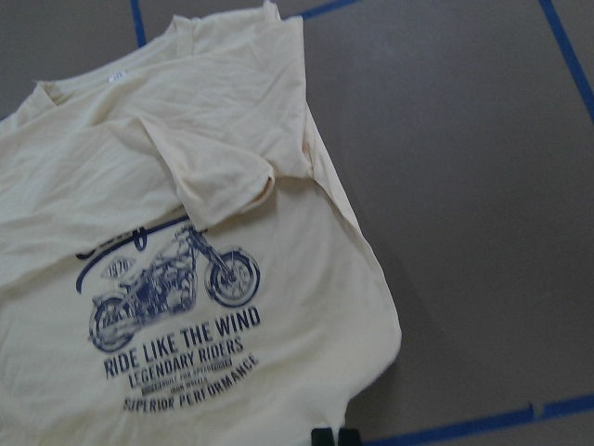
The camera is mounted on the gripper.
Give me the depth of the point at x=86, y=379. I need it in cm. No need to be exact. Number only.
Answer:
38
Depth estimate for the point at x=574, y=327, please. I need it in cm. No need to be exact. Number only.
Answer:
33
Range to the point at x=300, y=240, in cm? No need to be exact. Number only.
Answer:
38
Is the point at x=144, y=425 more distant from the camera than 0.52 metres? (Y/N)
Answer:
N
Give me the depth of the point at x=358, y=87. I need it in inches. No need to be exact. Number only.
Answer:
16
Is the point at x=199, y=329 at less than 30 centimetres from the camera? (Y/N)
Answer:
N
